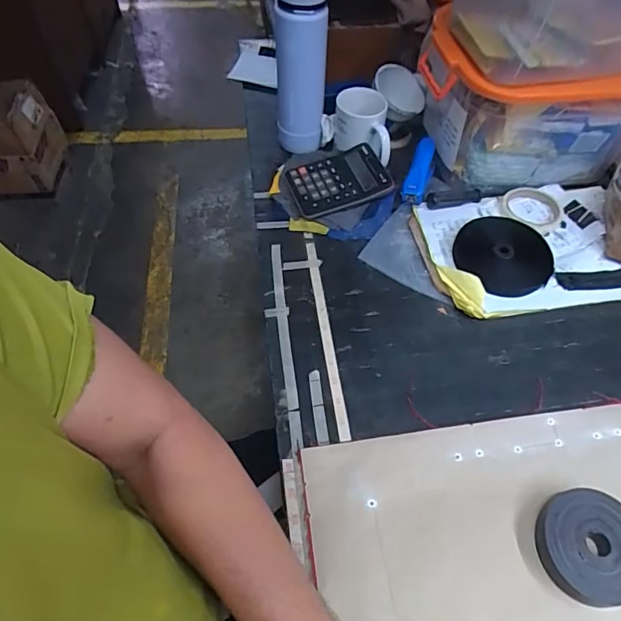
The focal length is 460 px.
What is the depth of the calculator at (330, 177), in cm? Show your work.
Endpoints: (290, 197), (385, 167)
Physical size ≈ 15.1 cm
Apparent size = √((385 − 290)² + (197 − 167)²) = 100 px
Depth = focal length × physical size / apparent size = 460 × 15.1 / 100 = 69.5 cm
